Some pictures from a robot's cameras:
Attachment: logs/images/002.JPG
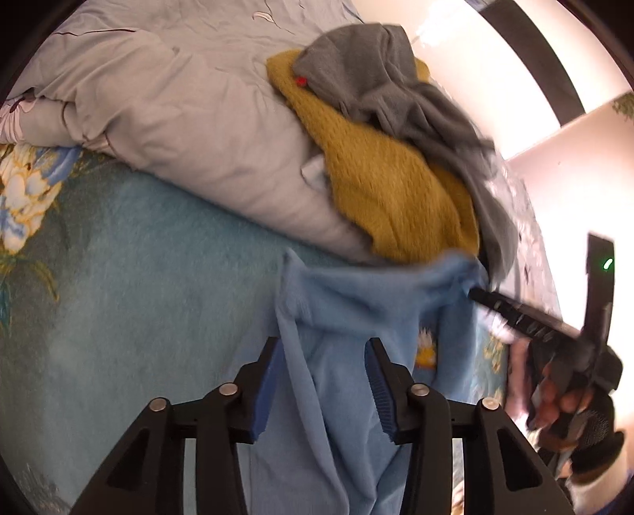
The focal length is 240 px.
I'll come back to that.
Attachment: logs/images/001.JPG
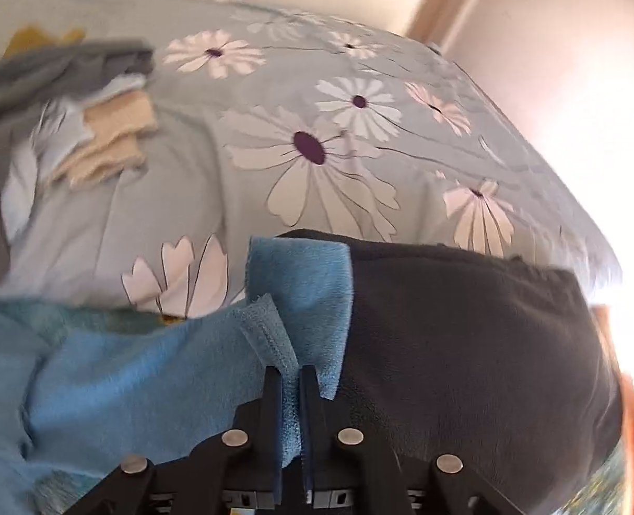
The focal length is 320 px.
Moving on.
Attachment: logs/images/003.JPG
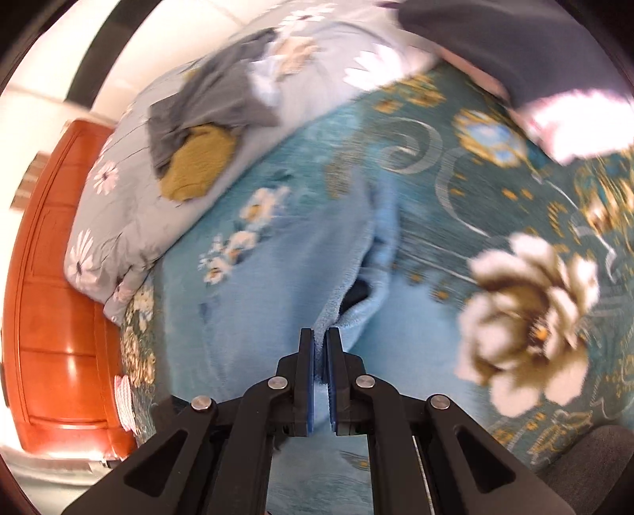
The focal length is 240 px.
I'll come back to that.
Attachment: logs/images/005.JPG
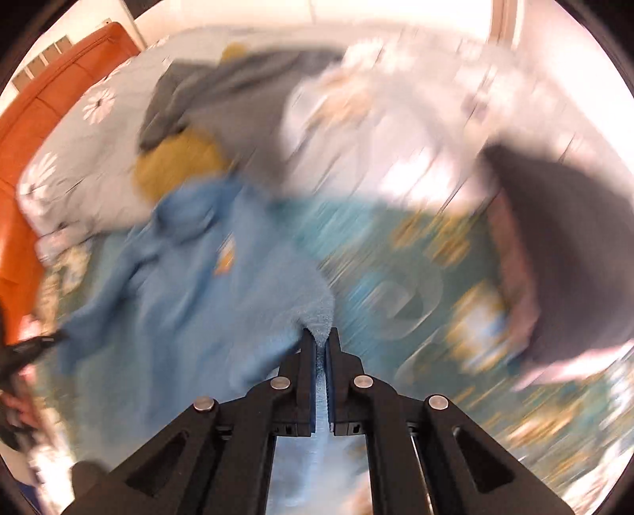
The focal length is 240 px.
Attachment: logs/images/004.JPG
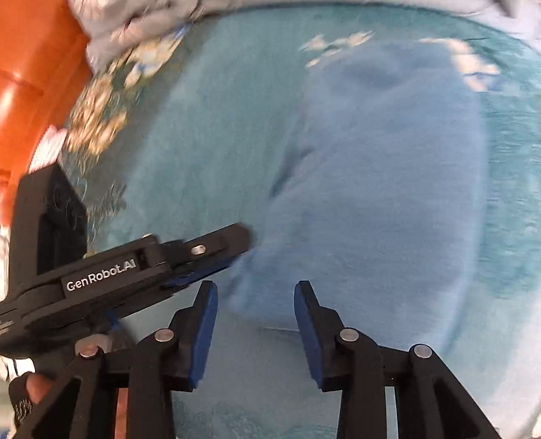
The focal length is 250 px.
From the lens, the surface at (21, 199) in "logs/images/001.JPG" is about 19.3 cm away.
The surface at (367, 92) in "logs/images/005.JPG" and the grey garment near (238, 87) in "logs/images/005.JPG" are 20.3 cm apart.
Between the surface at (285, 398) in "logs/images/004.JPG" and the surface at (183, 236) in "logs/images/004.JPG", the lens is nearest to the surface at (285, 398) in "logs/images/004.JPG".
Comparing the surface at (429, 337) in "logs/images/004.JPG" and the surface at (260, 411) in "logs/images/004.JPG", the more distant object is the surface at (260, 411) in "logs/images/004.JPG".
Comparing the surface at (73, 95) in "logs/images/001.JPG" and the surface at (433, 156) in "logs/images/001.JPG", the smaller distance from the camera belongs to the surface at (73, 95) in "logs/images/001.JPG".
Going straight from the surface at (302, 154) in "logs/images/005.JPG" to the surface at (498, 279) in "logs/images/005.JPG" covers 29.8 cm.
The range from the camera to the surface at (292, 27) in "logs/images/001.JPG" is 65.1 cm.
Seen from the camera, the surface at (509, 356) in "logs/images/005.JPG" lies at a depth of 20.1 cm.
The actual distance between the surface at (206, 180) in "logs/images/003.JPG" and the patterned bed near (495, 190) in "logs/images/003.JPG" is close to 40.4 cm.
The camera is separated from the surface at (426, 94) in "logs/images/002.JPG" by 20.7 cm.
